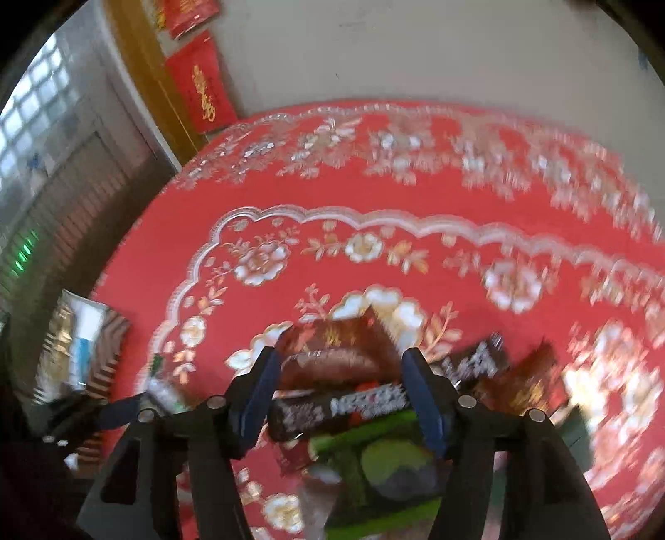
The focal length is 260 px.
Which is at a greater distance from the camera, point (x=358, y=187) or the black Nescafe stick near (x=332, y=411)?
Point (x=358, y=187).
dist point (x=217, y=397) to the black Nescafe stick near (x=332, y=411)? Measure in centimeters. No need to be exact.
About 7 centimetres.
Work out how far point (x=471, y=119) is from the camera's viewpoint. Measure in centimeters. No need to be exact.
About 29 centimetres.
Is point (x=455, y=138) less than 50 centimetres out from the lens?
Yes.
